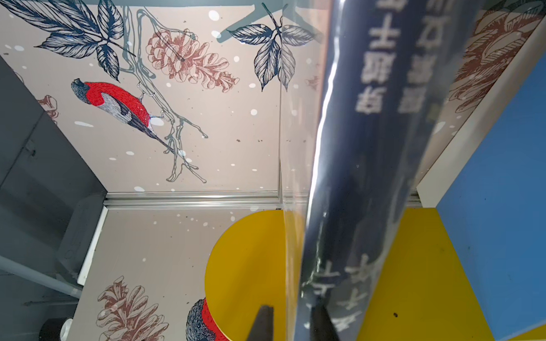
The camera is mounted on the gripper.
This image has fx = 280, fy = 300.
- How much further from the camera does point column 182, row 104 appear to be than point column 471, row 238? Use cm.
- 20.8 cm.
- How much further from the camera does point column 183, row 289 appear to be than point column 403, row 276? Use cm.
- 34.9 cm.
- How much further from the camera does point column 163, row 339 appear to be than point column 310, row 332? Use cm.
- 62.7 cm.
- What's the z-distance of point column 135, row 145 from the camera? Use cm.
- 72.2 cm.
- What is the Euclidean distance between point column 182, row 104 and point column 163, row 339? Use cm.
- 52.8 cm.
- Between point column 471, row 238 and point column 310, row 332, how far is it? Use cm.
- 43.4 cm.
